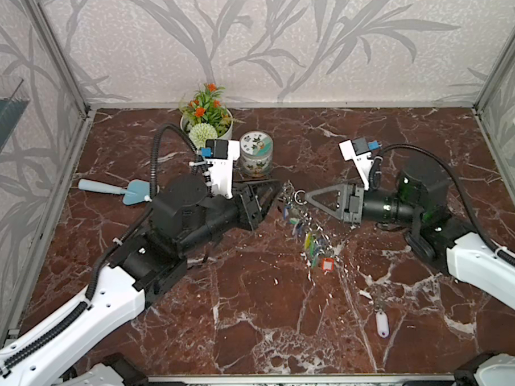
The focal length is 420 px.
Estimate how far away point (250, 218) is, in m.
0.631
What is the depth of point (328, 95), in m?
1.266
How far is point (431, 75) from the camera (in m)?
1.218
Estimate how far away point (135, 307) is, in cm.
52.5
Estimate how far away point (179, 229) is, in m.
0.560
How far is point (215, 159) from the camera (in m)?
0.639
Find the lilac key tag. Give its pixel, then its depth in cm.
(382, 323), 84.9 cm
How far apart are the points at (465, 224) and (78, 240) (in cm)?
81.2
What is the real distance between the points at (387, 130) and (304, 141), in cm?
24.5
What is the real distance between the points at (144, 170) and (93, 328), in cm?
64.5
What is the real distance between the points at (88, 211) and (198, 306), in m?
0.370
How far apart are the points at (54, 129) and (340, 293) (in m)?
0.851
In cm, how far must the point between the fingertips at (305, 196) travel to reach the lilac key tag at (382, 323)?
33.4
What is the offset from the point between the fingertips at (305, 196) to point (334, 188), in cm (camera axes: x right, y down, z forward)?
4.6, -1.7, -2.5
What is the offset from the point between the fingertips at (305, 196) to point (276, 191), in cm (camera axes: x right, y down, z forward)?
-5.4, -1.4, -4.4
